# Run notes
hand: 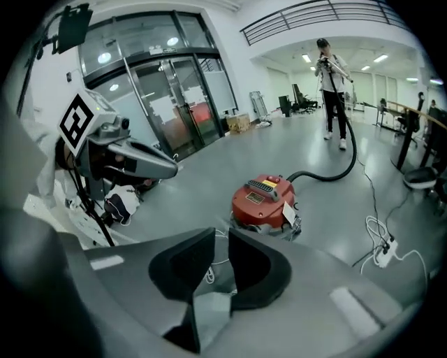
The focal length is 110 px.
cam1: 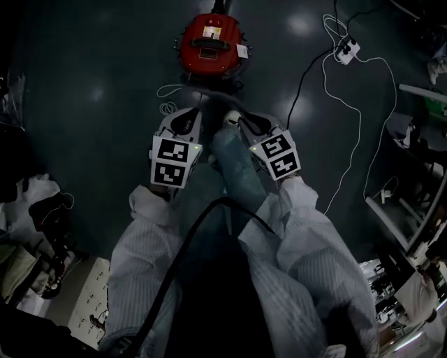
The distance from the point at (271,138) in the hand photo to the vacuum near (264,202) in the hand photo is 6.8ft.
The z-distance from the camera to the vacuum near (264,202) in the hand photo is 1.2ft.
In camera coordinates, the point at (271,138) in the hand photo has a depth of 6.6ft.
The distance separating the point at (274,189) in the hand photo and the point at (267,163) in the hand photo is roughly 3.6ft.
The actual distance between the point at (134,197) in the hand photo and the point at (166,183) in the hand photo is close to 2.0ft.
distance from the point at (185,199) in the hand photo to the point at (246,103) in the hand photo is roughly 11.4ft
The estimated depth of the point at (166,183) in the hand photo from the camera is 5.9ft.
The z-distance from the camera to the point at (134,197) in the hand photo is 4.8ft.
